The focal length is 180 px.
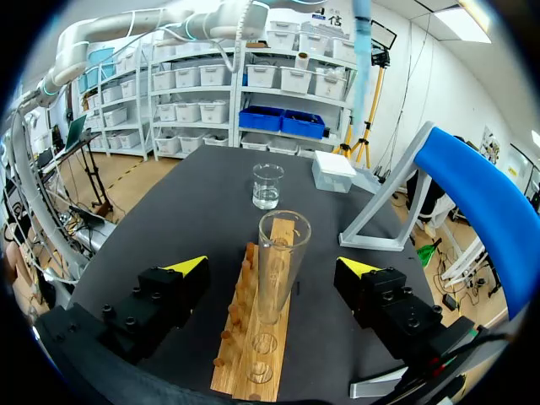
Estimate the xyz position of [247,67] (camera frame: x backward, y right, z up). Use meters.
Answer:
(-1.360, -0.245, 1.243)

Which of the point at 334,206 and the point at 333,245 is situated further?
the point at 334,206

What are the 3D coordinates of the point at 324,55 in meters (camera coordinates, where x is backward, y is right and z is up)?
(-1.302, 0.508, 1.412)

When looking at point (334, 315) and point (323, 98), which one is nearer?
point (334, 315)

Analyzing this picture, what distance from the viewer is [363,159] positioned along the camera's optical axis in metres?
2.180

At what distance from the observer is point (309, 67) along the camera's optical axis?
5.004 feet

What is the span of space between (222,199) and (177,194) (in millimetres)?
119

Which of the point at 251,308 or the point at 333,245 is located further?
the point at 333,245

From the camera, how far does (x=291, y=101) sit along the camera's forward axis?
1990 mm

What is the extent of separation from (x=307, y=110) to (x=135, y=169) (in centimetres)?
240.6

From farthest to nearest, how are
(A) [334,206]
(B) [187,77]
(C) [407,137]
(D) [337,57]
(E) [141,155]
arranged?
(E) [141,155], (C) [407,137], (B) [187,77], (D) [337,57], (A) [334,206]

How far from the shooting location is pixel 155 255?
0.833 feet

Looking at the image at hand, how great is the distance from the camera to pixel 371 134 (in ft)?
6.627

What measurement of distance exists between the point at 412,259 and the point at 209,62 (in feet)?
8.459

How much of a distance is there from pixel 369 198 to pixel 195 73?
2.008 m

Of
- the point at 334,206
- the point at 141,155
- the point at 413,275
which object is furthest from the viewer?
the point at 141,155

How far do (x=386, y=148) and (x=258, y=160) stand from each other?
2.290 m

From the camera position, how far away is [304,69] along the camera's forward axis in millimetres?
1256

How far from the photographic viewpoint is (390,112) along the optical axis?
70.29 inches

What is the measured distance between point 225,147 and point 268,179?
0.404 metres

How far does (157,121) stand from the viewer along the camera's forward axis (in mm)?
1893

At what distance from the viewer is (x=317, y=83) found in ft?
4.469

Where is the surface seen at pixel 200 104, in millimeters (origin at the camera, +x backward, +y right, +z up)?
(-1593, -773, 986)
